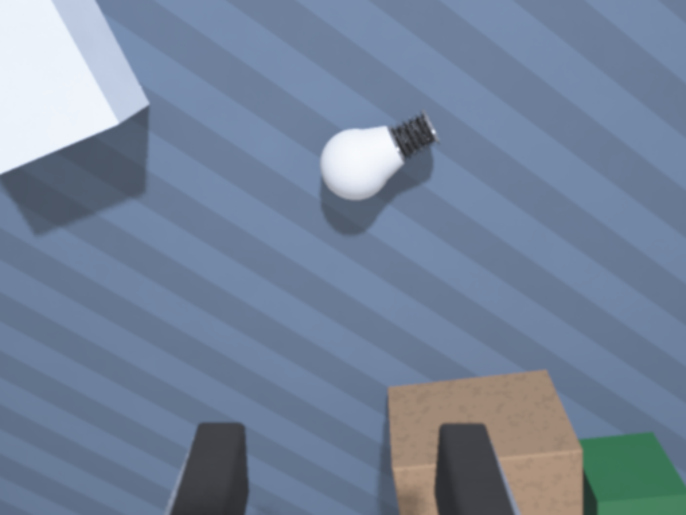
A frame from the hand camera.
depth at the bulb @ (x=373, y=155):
20.4 cm
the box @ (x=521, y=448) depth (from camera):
22.5 cm
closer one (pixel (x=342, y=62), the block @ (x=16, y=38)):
the block @ (x=16, y=38)
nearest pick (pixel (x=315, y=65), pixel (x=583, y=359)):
pixel (x=315, y=65)
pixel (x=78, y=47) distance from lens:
18.5 cm
